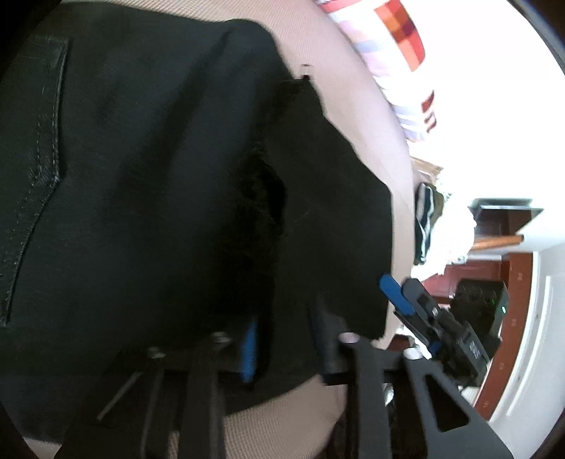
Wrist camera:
[request] How far off is the spot at pixel (345, 213) from whoever took this picture? A rough figure will do. Say it as you would aloud.
[reply] One hundred ninety-one millimetres.
[request] How far off is the spot at pixel (450, 272) from whoever took this picture? A rough figure will do. Say it as you would aloud.
[reply] Two thousand seven hundred seventy-four millimetres.
[request] How far off is the spot at pixel (175, 273) from whoever took this picture? A rough figure will do. Say it as you would aloud.
[reply] Eighty-five millimetres.
[request] How far off is the spot at pixel (104, 191) from whoever took this picture? A rough figure will do. Say it as you would aloud.
[reply] Sixty-one millimetres.
[request] How far off is the spot at pixel (352, 192) from whoever took this picture? A rough figure will do. Say it as you would aloud.
[reply] Two hundred three millimetres.
[request] How far off is the spot at pixel (171, 284) from whoever took this picture? A rough figure will do. Say it as you would aloud.
[reply] Eighty-three millimetres.
